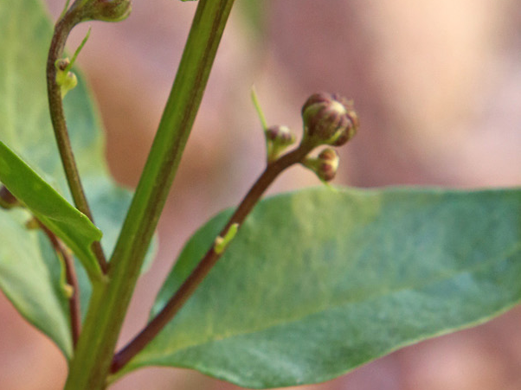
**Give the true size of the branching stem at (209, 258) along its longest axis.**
Around 1.4 in, longest side.

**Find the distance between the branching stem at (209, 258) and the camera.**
It's about 7.9 in away.

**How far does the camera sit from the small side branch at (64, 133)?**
Its depth is about 7.3 in.

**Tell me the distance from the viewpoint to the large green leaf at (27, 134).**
It's 8.9 in away.

